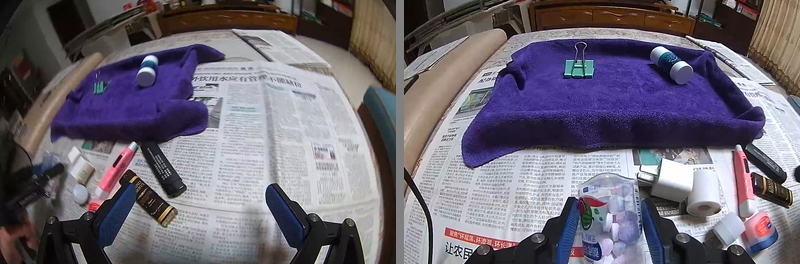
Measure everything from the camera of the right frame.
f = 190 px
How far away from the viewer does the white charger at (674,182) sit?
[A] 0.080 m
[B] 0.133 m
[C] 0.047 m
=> B
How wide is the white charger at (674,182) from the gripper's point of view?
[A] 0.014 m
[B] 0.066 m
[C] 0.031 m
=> C
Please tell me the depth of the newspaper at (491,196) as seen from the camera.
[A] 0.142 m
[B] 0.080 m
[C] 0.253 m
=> A
